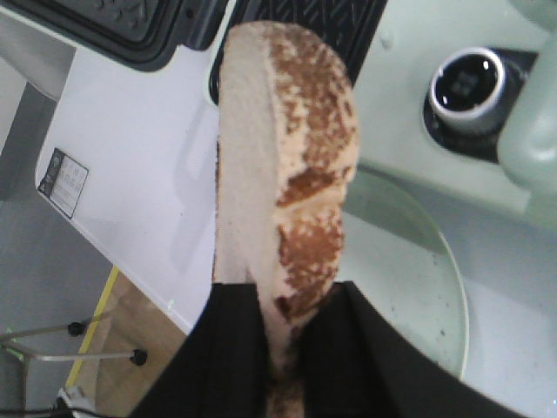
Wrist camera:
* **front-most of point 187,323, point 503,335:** point 503,335
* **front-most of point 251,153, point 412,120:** point 251,153
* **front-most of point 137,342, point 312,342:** point 312,342
